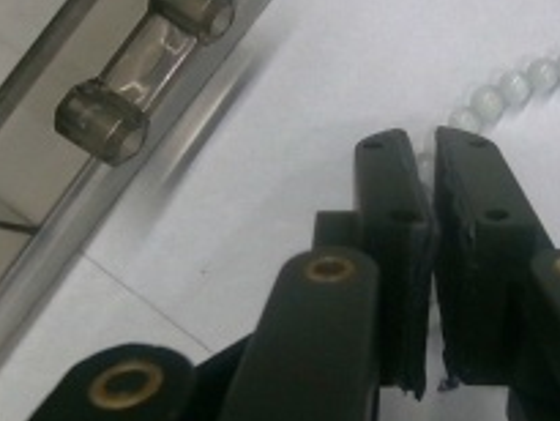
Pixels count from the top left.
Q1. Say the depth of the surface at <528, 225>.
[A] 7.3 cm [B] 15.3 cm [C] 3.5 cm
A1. [A] 7.3 cm

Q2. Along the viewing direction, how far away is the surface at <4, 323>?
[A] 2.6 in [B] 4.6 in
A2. [B] 4.6 in

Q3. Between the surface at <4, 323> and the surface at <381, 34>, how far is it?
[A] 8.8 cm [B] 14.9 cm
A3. [A] 8.8 cm

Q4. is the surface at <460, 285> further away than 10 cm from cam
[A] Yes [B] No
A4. [B] No

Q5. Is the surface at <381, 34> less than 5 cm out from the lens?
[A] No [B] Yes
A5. [A] No

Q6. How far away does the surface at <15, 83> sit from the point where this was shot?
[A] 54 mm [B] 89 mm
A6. [B] 89 mm

